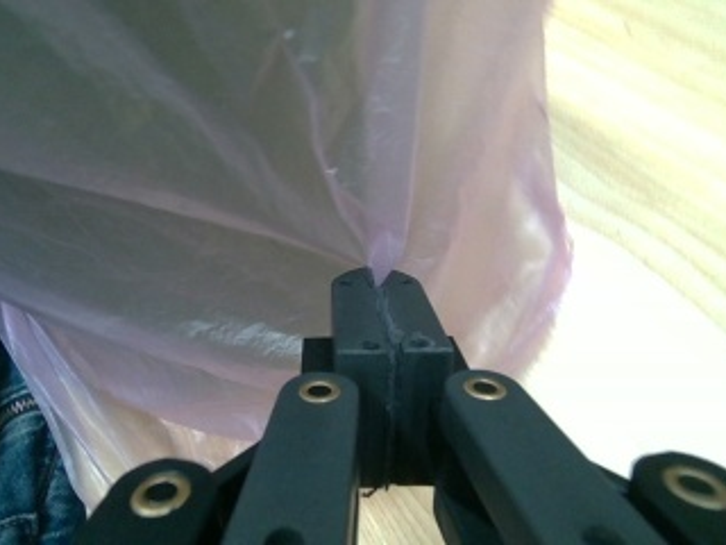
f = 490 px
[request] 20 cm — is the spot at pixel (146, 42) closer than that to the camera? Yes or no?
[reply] Yes.
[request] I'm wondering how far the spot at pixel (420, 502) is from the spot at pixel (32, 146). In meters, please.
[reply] 0.153 m.
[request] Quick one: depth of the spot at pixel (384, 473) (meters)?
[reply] 0.078 m.
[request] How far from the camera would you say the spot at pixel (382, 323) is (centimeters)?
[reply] 8.4 cm.
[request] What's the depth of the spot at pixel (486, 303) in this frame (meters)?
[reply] 0.192 m.
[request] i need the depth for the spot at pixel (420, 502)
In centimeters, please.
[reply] 16.3 cm.
